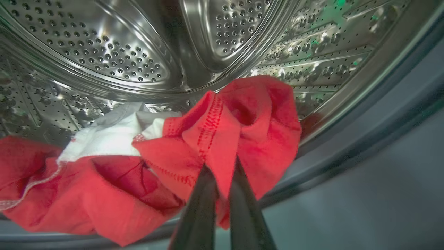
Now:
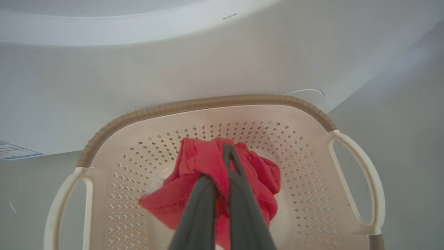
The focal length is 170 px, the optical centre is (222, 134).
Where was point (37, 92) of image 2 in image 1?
out of view
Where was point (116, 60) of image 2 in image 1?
out of view
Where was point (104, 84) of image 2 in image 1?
out of view
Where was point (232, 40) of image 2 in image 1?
out of view
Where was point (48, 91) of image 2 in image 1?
out of view
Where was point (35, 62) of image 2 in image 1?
out of view
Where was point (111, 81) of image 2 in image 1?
out of view
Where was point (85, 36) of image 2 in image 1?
out of view
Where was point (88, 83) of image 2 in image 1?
out of view
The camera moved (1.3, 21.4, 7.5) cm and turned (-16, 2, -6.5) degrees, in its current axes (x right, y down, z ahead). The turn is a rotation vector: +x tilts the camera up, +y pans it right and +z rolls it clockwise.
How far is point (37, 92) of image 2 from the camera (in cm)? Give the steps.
Same point in image 1: out of view, so can't triangulate
Depth ≈ 17.1 cm
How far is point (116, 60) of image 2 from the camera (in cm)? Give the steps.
Same point in image 1: out of view, so can't triangulate
Depth ≈ 15.7 cm
